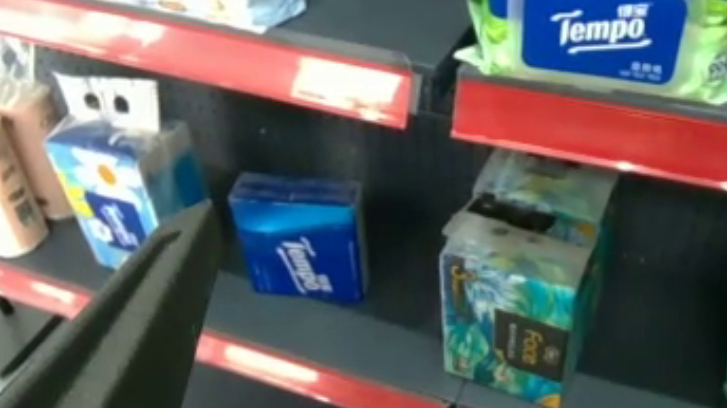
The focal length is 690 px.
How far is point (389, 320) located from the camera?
0.832 m

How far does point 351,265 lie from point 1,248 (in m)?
0.560

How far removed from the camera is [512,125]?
1.518 feet

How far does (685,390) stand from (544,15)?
48.4 cm

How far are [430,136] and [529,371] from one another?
1.122ft

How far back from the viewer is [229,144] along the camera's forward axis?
42.44 inches

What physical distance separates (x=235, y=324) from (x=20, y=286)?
368mm

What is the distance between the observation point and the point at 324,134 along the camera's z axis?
97.9 centimetres

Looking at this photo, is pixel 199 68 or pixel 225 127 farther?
pixel 225 127

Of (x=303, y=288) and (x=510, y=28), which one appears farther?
(x=303, y=288)

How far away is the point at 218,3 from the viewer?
0.527 meters

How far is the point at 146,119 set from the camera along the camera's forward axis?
2.804ft

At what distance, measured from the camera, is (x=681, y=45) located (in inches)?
15.66

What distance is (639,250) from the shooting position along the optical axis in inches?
33.51

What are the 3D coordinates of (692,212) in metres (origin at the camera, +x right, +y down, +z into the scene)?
(0.391, 0.009, 0.785)

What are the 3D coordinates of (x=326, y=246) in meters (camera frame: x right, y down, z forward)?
(-0.041, 0.050, 0.805)

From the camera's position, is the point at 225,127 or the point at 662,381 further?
the point at 225,127

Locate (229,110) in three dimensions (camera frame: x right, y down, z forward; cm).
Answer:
(-19.1, -13.2, 104.0)

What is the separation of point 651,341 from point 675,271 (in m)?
0.126

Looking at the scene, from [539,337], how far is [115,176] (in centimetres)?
51.4

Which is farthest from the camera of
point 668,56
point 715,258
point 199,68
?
point 715,258

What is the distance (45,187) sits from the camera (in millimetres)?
1044

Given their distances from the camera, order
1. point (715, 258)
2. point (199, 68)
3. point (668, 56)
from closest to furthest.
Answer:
point (668, 56) → point (199, 68) → point (715, 258)
